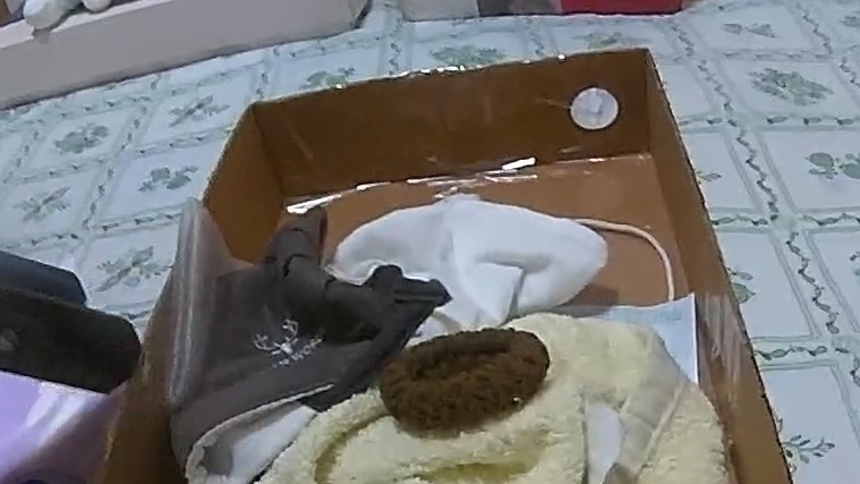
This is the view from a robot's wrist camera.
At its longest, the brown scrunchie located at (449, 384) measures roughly 2.2 inches.
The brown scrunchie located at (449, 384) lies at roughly 10.3 inches from the camera.
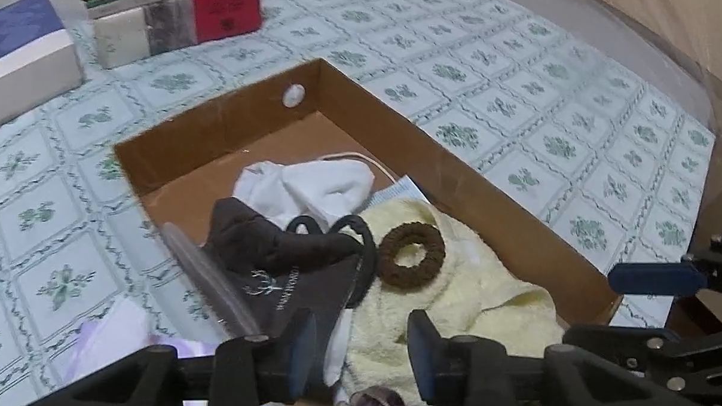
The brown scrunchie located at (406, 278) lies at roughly 10.5 inches from the camera.
